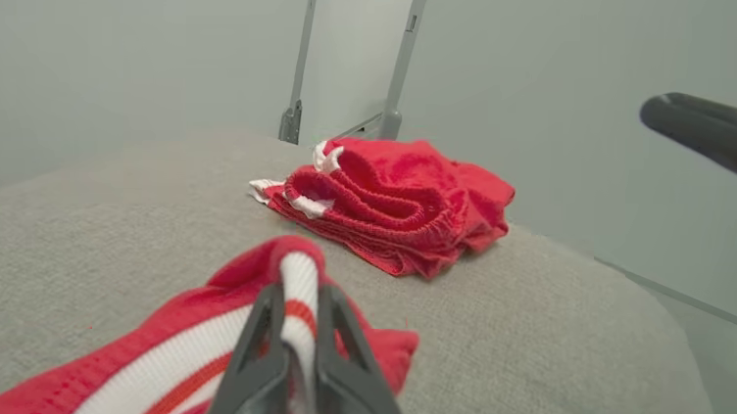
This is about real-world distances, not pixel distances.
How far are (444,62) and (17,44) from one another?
0.821 m

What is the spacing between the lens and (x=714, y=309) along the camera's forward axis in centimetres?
103.4

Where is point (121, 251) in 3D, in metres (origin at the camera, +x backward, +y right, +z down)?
(-0.265, -0.144, 0.025)

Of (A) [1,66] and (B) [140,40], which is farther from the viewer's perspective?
(B) [140,40]

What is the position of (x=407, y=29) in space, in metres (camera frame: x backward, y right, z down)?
(-1.125, 0.081, -0.387)

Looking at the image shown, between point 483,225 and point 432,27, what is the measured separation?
85.1cm

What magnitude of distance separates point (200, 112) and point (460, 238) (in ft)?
2.285

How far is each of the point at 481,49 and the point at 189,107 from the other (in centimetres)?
61.7

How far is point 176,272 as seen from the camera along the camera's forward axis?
0.257 metres

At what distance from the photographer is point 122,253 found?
0.858ft

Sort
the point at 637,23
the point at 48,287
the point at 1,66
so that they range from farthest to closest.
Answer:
the point at 637,23
the point at 1,66
the point at 48,287

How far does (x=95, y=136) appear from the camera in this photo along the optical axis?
0.695 metres

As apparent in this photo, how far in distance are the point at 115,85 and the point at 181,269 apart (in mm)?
556

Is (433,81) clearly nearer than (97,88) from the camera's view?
No

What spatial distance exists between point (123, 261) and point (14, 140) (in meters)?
0.469

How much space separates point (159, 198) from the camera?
0.340 meters

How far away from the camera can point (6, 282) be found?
0.216 m

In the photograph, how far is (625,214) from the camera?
1076mm

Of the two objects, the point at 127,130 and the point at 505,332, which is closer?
the point at 505,332

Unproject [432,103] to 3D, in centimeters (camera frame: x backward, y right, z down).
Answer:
(-114.7, 14.1, -23.2)

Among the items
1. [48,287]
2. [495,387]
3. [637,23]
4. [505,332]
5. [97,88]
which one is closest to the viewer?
[48,287]

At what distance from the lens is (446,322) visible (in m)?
0.290

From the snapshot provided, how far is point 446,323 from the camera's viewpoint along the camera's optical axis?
0.288 m
